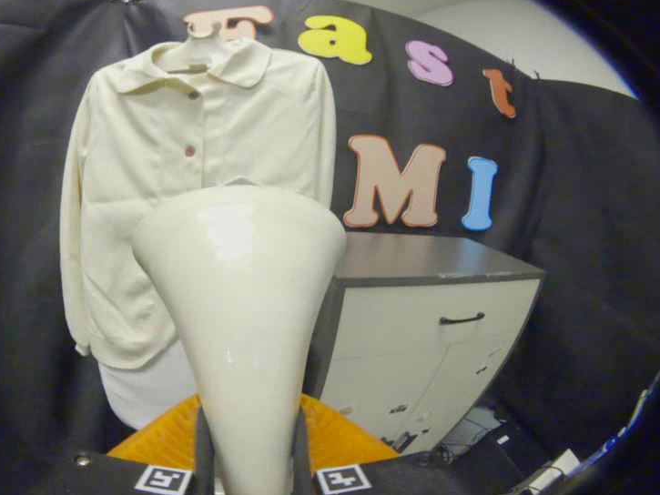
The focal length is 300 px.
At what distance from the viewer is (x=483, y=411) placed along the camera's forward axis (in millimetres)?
1184

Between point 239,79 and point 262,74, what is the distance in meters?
0.04

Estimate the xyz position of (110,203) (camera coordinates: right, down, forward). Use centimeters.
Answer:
(-30.4, -8.1, 33.6)

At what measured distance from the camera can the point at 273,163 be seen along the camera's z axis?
0.40 m

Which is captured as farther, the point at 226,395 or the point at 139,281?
the point at 139,281

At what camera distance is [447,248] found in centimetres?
68.3

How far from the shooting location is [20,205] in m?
0.35

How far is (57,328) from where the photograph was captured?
42.7cm

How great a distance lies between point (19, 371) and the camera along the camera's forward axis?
324 mm

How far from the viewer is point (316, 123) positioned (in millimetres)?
409

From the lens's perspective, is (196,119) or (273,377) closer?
(273,377)

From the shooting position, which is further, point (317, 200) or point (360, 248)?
point (360, 248)

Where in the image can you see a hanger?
(206, 47)

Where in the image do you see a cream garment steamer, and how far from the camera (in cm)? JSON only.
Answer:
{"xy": [242, 298], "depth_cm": 10.8}

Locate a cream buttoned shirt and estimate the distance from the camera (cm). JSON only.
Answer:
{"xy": [179, 169], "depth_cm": 36.3}

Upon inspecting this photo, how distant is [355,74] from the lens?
2.537 feet

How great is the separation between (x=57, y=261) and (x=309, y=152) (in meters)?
0.58

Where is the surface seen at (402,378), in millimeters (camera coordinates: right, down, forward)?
(161, 294, 536)

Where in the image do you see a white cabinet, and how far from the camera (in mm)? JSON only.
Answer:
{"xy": [444, 334], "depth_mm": 522}

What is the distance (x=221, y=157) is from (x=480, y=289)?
50.9 cm

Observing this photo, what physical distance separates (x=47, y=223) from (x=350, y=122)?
0.84 meters
